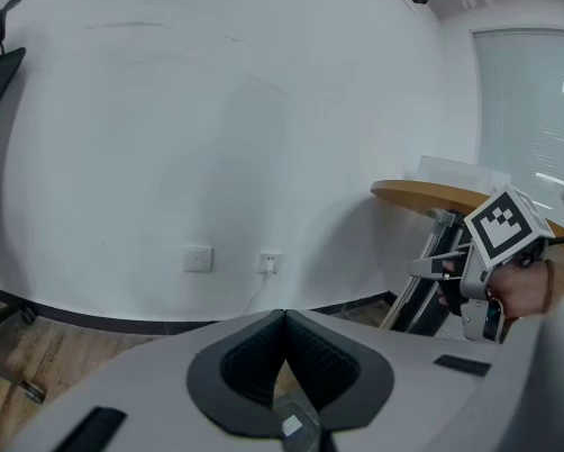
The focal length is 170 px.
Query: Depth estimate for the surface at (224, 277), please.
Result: 0.560 meters.
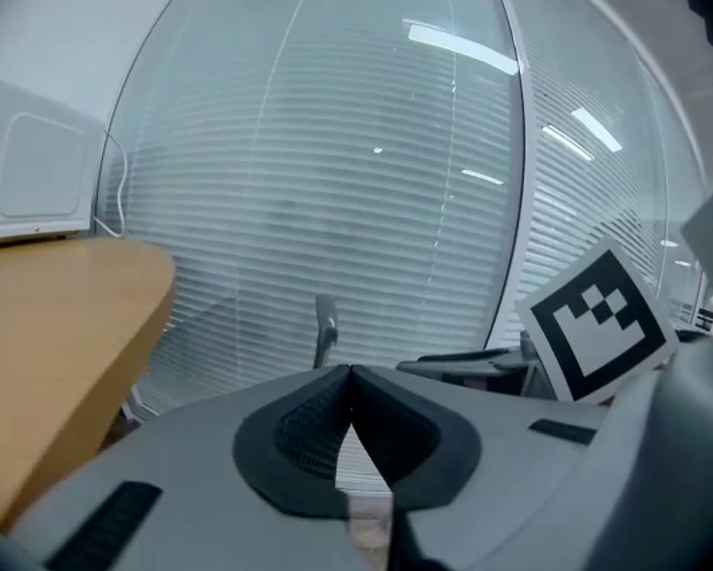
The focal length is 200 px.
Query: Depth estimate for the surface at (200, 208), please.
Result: 0.306 meters.
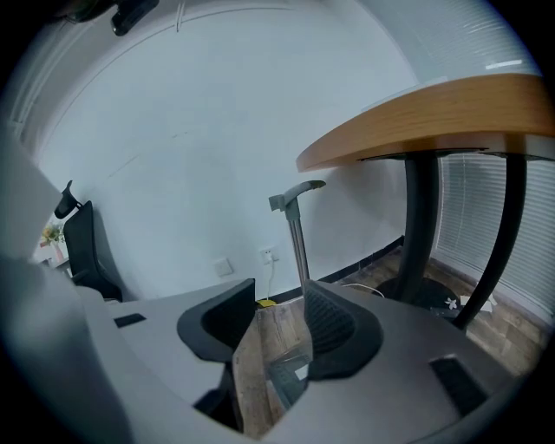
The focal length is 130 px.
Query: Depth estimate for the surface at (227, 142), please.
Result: 0.469 meters.
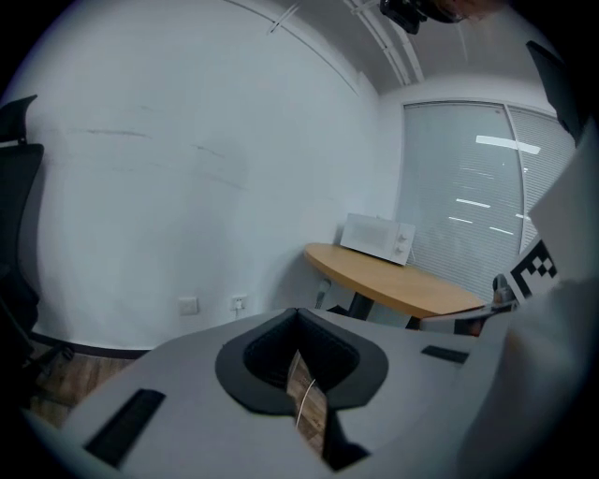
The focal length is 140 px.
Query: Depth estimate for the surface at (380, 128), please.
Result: 1.044 meters.
